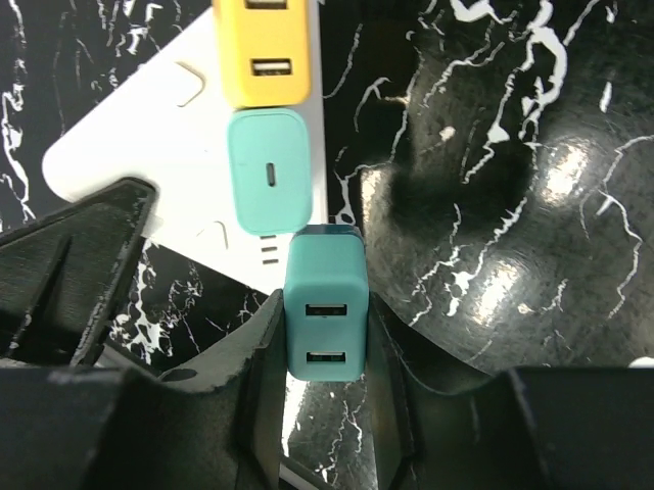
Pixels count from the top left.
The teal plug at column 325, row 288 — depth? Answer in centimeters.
about 12.2cm

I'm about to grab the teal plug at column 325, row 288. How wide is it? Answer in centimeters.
about 2.6cm

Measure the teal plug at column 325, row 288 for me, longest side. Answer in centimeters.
about 5.5cm

